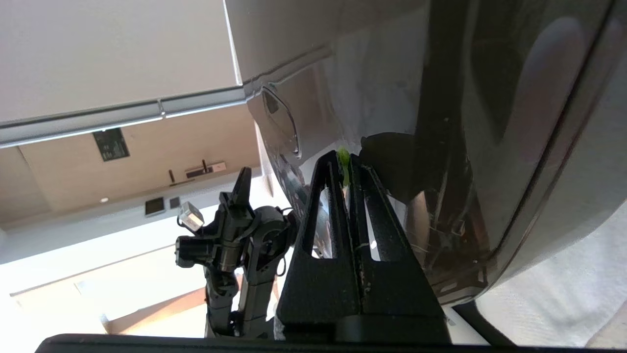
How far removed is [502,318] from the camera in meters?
0.342

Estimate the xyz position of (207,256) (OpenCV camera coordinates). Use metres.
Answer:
(-0.210, 0.156, 0.615)

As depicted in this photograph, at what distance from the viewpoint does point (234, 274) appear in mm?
650

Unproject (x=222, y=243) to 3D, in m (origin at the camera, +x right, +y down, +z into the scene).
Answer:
(-0.177, 0.130, 0.606)

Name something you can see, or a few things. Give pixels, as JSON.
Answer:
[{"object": "glossy cooker", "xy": [440, 98]}, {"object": "small green scrap", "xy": [343, 158]}]

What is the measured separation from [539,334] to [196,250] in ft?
1.771

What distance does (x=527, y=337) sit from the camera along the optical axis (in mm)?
316

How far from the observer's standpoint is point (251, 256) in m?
0.622

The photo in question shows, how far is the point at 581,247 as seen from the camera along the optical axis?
250 mm

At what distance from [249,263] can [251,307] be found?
11.3 centimetres

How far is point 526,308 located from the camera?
311 mm

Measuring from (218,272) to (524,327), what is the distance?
515mm

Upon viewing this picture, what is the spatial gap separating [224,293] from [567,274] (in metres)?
0.563

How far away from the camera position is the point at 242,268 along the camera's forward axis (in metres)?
0.652

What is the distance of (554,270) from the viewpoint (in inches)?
10.83
